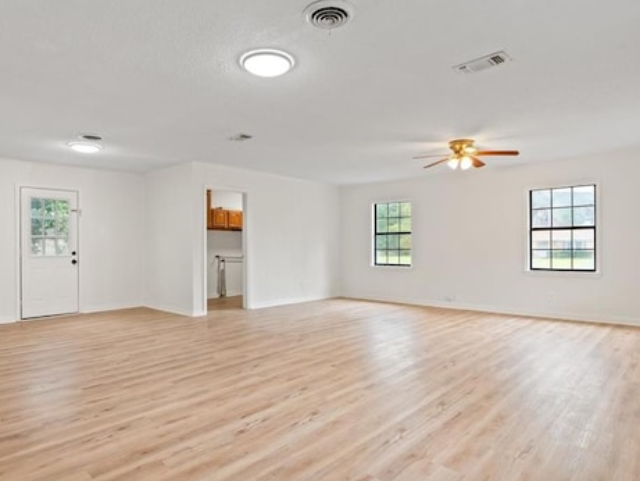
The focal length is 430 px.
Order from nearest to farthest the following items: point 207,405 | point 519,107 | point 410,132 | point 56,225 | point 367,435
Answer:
point 367,435, point 207,405, point 519,107, point 410,132, point 56,225

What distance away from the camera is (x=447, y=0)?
2.45m

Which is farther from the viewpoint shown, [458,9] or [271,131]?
[271,131]

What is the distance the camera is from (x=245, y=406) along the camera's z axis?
294 cm

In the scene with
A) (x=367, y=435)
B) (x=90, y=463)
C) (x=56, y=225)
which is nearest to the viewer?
(x=90, y=463)

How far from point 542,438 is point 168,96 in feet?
12.6

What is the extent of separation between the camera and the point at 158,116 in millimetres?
4434

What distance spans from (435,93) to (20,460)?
3.95 m

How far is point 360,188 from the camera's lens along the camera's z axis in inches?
366

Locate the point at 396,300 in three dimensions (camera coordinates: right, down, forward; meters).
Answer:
(1.52, 1.22, 8.67)

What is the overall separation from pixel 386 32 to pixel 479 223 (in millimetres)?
5495

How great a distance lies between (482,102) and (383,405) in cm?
289

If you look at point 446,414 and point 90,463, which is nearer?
point 90,463

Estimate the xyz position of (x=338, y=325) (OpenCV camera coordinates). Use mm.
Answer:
(248, 1211, 6033)

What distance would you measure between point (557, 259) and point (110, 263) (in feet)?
24.5

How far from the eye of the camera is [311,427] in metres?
2.61

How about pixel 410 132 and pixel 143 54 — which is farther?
pixel 410 132

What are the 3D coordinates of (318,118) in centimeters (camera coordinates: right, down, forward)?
(-2, -127, 457)

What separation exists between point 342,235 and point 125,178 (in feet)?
15.1

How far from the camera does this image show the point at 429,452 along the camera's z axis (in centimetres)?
231

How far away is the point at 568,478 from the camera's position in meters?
2.07

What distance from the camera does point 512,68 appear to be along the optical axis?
3379mm

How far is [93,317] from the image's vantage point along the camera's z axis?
6691 mm
